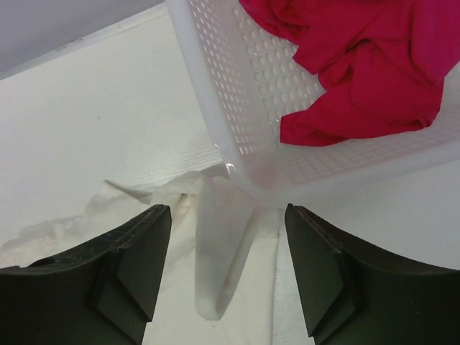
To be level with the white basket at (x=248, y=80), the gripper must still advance 18 cm.
